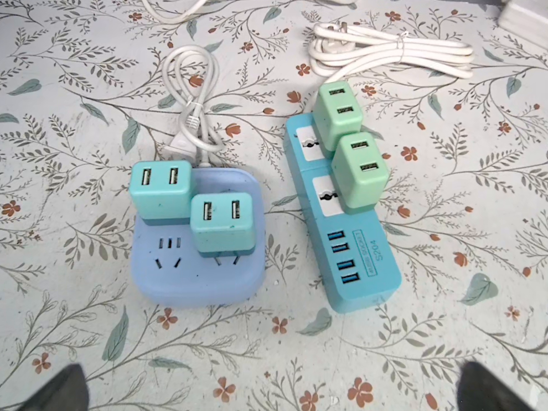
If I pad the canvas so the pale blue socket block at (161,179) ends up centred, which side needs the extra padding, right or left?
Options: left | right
left

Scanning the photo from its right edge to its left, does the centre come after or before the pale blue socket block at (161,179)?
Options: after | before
before

